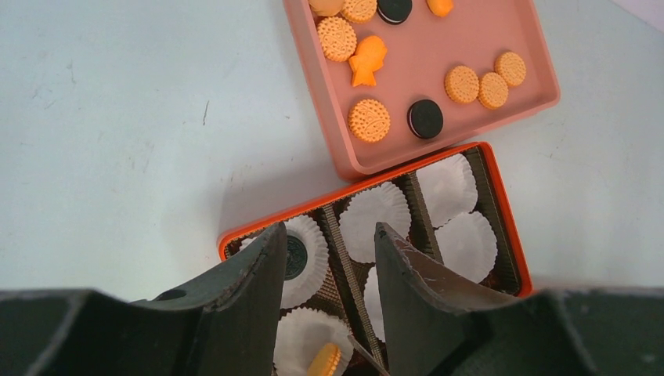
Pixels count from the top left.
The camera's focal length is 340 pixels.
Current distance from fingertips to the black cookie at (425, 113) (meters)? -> Looks like 0.291 m.
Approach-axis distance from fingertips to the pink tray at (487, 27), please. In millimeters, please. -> Approx. 376 mm.
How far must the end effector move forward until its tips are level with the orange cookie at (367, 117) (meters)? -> About 0.214 m along the axis.
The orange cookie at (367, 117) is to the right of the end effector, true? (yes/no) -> Yes
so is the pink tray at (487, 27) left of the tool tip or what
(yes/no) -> No
